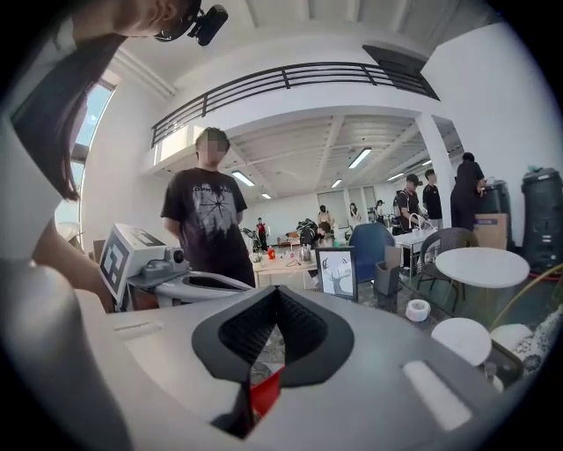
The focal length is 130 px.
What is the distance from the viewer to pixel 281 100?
1443mm

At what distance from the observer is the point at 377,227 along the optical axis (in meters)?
1.107

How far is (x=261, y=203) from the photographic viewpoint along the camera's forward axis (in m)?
5.338

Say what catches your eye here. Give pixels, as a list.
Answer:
- red tray [265, 392]

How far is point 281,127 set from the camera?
80.83 inches

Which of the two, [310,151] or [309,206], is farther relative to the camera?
[309,206]

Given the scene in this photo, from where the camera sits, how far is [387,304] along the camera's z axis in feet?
1.081

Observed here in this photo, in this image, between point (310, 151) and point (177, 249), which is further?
point (310, 151)

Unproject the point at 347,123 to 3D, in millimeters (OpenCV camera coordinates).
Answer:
(1253, -1855, 2027)

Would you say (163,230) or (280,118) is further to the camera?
(163,230)

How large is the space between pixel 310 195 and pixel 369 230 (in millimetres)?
4070

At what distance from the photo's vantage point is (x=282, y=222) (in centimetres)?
521.8

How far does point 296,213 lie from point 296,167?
73.46 inches

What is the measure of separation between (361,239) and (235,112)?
2299mm

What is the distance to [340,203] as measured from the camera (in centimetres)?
498.1

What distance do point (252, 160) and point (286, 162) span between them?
0.940 meters

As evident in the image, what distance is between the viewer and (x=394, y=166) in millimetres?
3942

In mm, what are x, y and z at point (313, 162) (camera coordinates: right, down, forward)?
(939, -1697, 3563)
